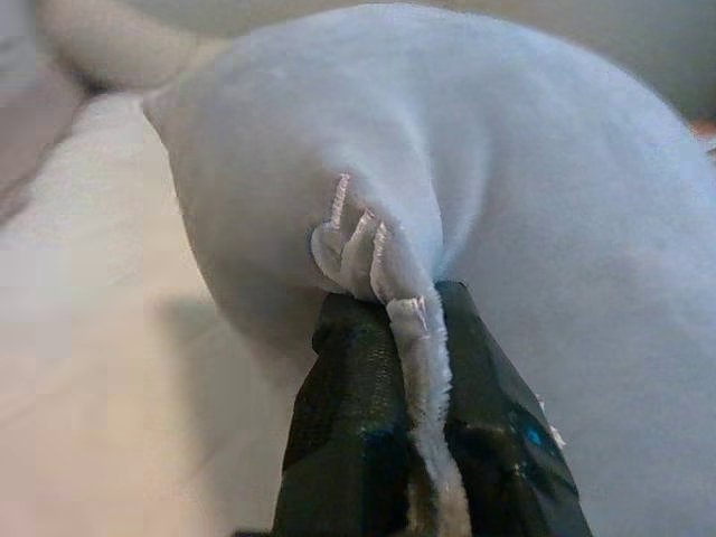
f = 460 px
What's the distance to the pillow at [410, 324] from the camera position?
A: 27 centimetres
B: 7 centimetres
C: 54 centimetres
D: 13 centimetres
B
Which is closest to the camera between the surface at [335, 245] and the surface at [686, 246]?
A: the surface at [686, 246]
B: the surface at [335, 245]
B
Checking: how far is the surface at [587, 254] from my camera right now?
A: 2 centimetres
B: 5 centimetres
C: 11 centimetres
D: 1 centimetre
C
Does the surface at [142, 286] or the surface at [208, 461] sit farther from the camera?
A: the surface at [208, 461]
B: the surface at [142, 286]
B
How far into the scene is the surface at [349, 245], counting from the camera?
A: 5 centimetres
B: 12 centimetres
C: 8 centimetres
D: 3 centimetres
C
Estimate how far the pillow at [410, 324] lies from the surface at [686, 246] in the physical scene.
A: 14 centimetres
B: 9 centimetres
B
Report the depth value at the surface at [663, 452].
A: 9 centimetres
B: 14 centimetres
A
